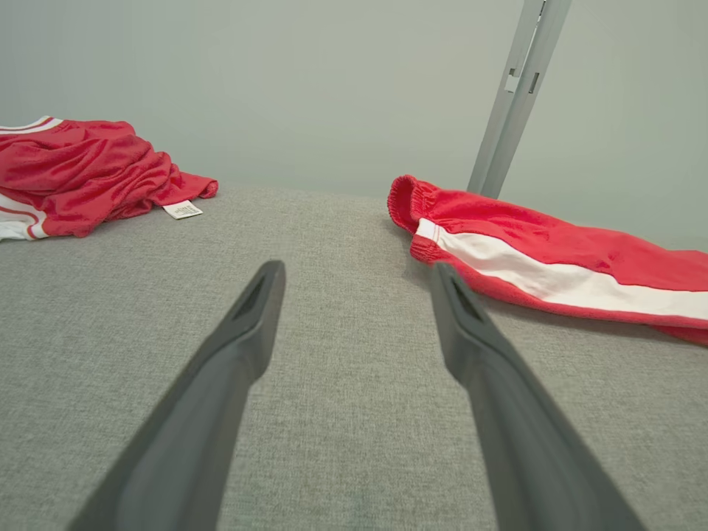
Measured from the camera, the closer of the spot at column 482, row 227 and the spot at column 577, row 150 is the spot at column 482, row 227.
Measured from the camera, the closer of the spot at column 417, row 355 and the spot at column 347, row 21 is the spot at column 417, row 355.
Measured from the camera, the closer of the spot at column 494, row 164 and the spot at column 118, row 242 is the spot at column 118, row 242.
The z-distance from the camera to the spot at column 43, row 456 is 6.3 in.
